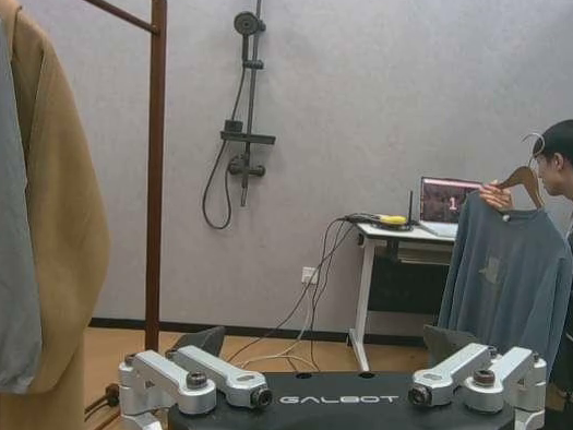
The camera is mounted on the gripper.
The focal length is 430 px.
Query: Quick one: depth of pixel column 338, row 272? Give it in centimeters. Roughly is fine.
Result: Looking through the camera, pixel column 338, row 272 is about 238 centimeters away.
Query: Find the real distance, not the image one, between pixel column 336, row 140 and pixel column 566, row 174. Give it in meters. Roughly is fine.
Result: From pixel column 336, row 140 to pixel column 566, row 174 it is 1.13 meters.
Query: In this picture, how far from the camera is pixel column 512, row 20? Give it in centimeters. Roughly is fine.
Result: Pixel column 512, row 20 is at a depth of 224 centimeters.
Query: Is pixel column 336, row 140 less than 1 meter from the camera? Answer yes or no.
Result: No
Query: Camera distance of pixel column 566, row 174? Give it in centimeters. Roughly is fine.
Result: The z-distance from the camera to pixel column 566, row 174 is 144 centimeters.
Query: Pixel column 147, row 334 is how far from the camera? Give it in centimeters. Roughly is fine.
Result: The distance between the lens and pixel column 147, row 334 is 156 centimeters.
